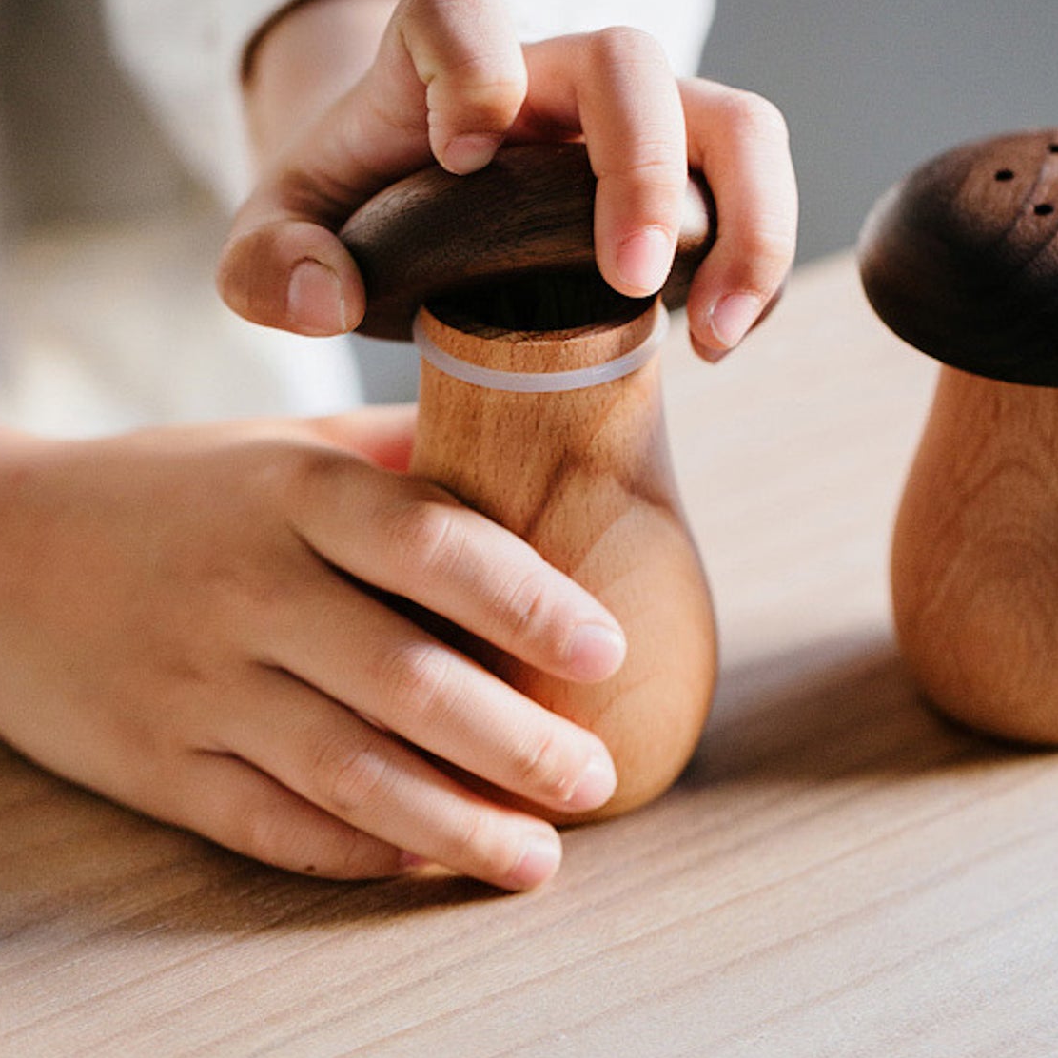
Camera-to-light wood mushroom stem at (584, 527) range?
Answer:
0.365 m
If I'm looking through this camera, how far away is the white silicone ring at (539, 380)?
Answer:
0.351 m
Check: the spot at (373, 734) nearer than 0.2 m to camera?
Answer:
no
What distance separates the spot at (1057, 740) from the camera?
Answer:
0.392 m
